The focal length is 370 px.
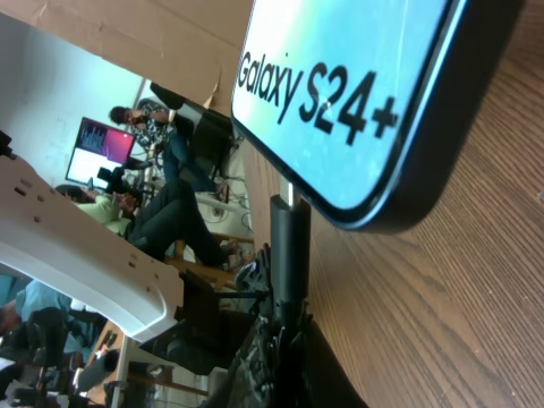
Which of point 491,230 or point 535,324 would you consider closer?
point 535,324

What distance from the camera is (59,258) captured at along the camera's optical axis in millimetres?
301

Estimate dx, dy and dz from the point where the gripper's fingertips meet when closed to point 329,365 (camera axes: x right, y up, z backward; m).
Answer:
(0.004, 0.005, 0.028)

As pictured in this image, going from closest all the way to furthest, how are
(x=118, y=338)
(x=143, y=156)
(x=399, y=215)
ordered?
(x=399, y=215) < (x=118, y=338) < (x=143, y=156)

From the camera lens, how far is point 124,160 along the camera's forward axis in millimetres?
2729

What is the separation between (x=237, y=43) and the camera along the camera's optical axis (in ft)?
2.585

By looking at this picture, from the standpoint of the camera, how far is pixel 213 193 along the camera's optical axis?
134.86 inches

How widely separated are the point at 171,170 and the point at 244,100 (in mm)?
3379

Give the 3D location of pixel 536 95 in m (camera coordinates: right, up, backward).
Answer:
(0.199, 0.081, -0.261)

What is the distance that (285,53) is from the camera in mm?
67

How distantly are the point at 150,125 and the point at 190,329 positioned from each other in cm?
343.2

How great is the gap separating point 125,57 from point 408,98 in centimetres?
84.0

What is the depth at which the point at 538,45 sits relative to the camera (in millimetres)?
271

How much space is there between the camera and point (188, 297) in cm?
38.6

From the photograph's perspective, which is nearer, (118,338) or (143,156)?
(118,338)

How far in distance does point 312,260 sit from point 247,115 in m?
0.399

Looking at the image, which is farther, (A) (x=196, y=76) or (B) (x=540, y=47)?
(A) (x=196, y=76)

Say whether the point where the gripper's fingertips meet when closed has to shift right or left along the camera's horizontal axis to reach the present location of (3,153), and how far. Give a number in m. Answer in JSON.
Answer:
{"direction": "left", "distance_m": 0.206}

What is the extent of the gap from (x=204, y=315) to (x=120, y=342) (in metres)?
1.299

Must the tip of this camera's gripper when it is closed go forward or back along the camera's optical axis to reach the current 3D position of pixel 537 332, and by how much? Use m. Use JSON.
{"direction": "forward", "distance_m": 0.119}

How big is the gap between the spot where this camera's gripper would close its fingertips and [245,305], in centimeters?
40.1

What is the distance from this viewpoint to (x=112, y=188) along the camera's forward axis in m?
2.326

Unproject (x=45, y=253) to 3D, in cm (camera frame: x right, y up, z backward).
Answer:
(-17.4, -3.8, -29.5)

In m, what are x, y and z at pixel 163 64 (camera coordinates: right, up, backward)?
(-0.225, 0.293, -0.782)

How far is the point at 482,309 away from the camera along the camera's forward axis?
0.249 meters

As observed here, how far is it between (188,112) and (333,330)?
3.467 m

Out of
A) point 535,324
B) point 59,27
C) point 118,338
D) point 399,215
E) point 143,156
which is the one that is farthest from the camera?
point 143,156
